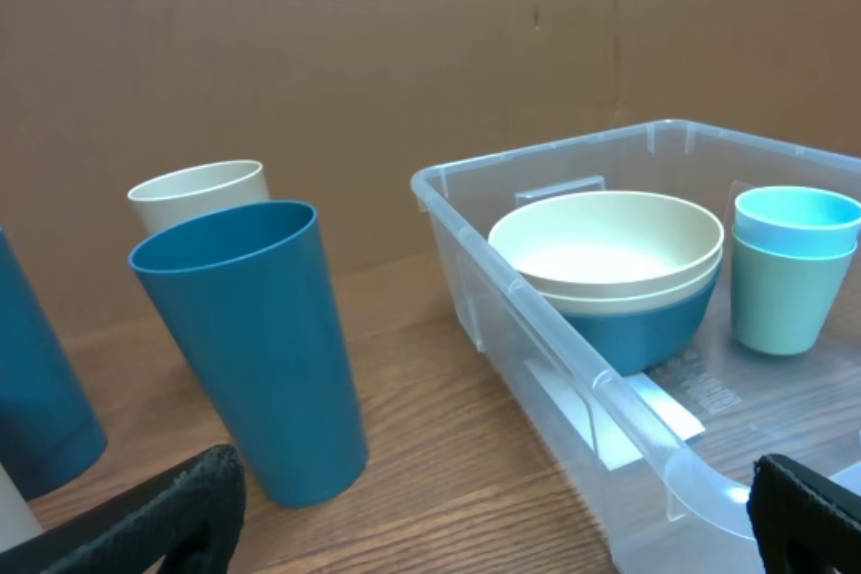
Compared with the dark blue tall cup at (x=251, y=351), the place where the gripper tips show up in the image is lower.
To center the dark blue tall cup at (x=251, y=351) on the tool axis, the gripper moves 121 mm left and 66 mm down.
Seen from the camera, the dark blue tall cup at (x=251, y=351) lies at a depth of 251 mm.
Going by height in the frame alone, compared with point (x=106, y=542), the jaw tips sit higher.
